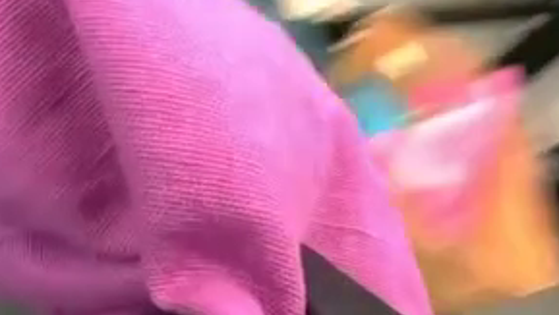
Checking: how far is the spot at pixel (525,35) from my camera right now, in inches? 27.3 in.
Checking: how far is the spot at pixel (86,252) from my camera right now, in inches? 4.2 in.
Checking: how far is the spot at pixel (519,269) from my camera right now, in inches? 20.2 in.
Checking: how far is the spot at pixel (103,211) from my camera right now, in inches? 4.1 in.
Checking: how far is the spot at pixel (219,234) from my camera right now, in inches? 3.3 in.
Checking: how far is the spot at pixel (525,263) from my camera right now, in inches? 20.3 in.
